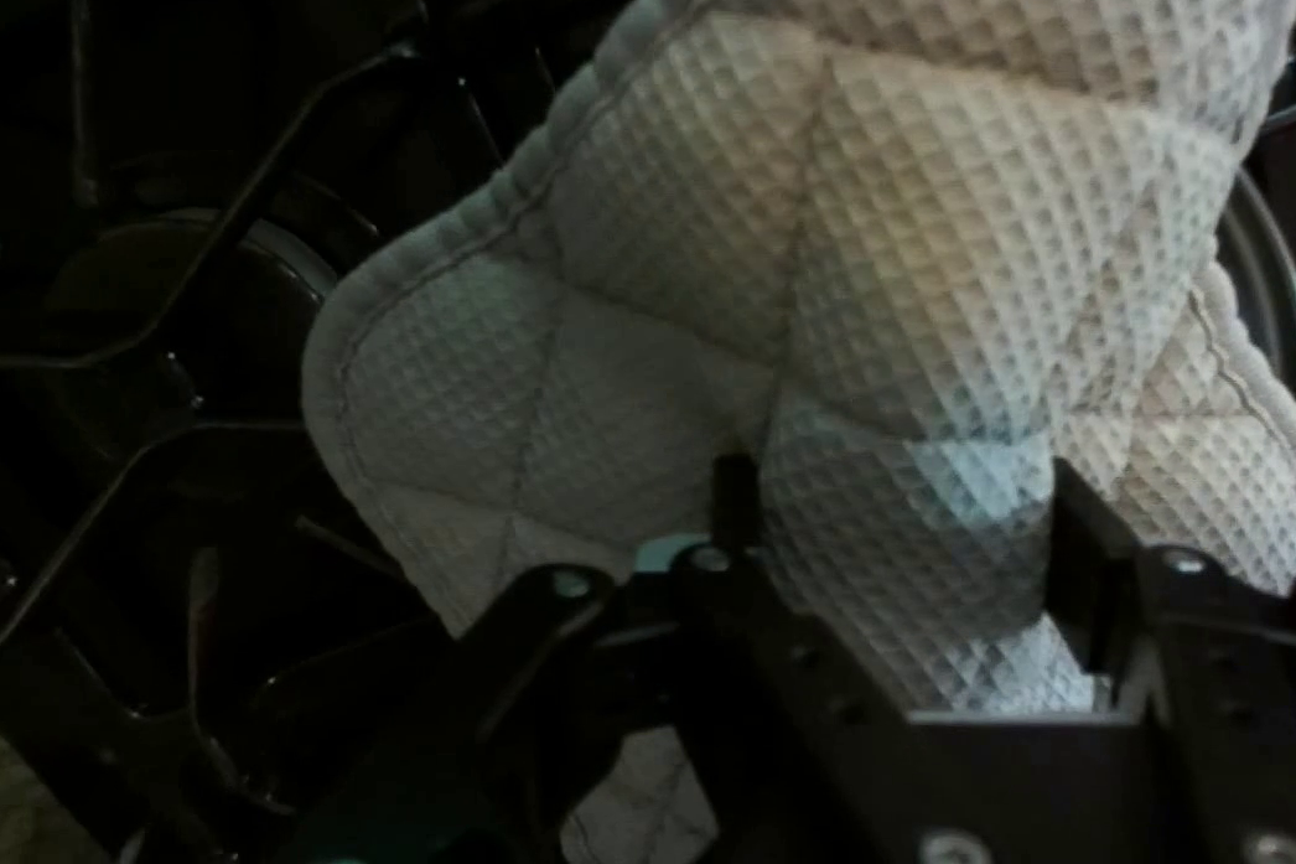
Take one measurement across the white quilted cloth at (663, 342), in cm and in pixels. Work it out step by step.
Actual span ≈ 17.2 cm
Edges: (311, 342), (1245, 342)
Span in pixels = 1245 - 311 = 934 px
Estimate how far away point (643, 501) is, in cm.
17.0
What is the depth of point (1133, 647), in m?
0.117
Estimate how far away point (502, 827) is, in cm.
8.1
